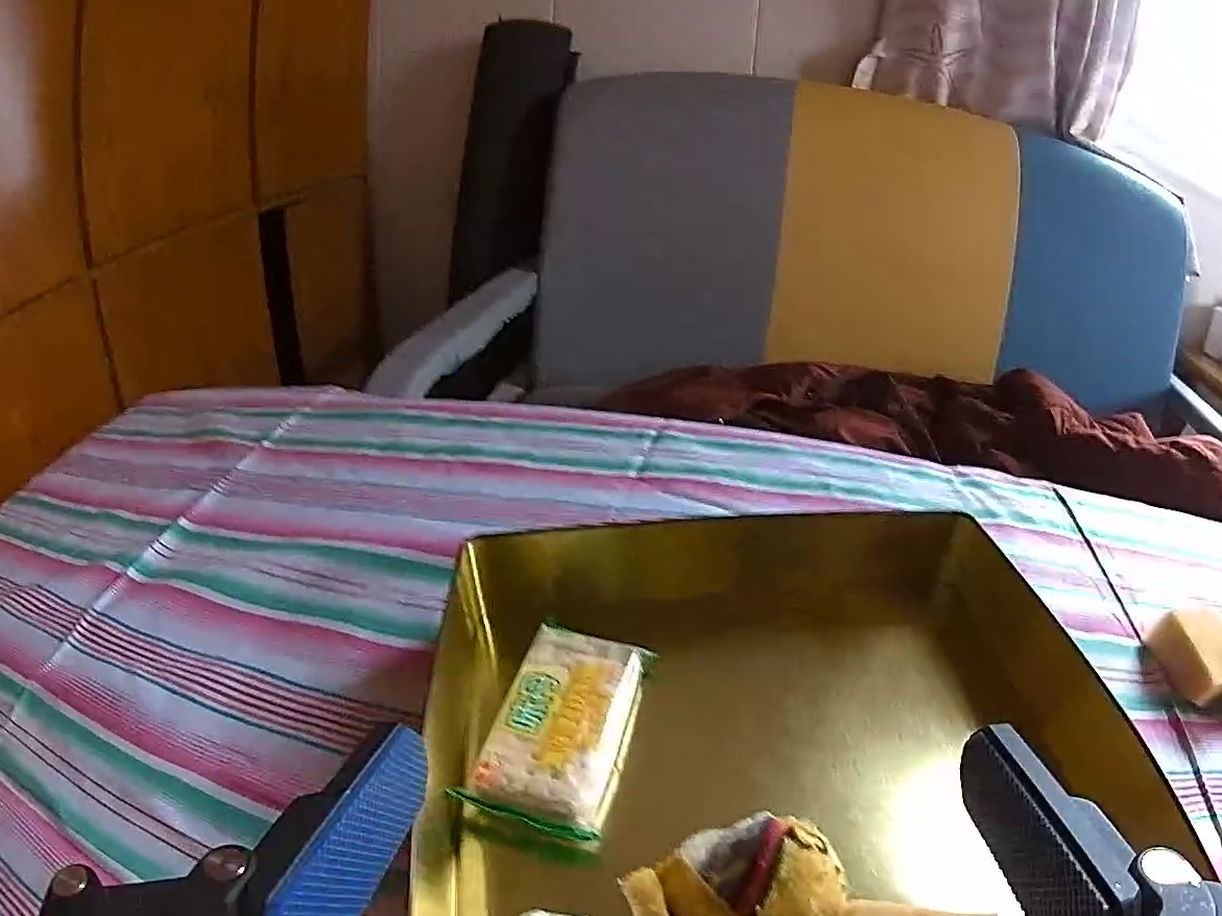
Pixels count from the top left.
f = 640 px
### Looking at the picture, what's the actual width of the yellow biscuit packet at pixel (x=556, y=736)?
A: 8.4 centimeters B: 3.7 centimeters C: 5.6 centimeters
C

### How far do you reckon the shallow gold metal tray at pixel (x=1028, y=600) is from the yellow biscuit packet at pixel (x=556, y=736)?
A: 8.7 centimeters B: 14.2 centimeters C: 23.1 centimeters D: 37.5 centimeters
C

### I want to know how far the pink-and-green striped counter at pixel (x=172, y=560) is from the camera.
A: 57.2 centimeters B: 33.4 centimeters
B

